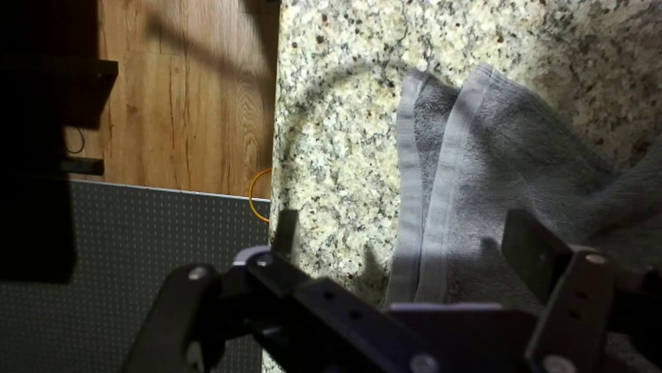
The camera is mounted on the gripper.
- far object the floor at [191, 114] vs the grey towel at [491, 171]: the floor
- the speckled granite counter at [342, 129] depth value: 13.2 inches
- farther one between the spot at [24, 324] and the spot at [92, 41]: the spot at [24, 324]
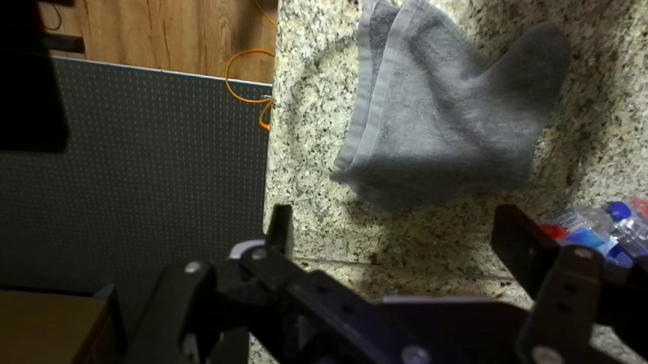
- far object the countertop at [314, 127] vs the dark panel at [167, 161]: the dark panel
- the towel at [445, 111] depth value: 21.9 inches
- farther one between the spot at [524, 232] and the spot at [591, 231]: the spot at [591, 231]
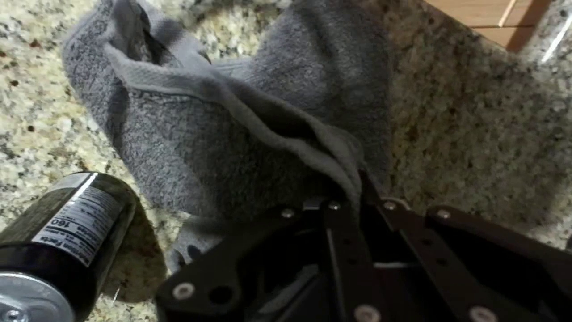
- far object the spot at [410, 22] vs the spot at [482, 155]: the spot at [482, 155]
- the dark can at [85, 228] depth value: 7.7 inches
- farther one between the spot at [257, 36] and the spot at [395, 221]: the spot at [257, 36]
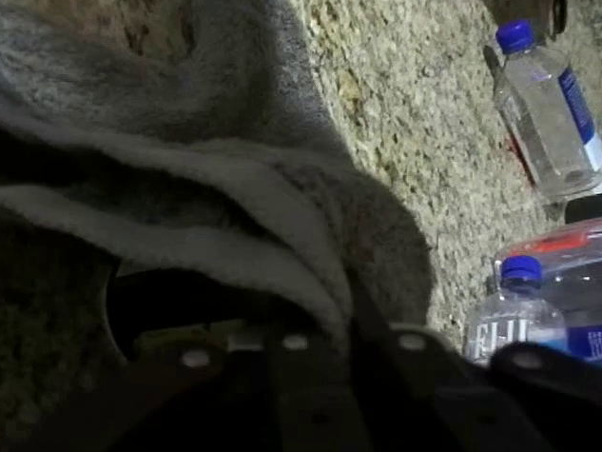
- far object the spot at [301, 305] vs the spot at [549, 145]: the spot at [549, 145]
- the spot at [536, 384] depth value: 4.9 inches
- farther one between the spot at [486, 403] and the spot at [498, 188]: the spot at [498, 188]
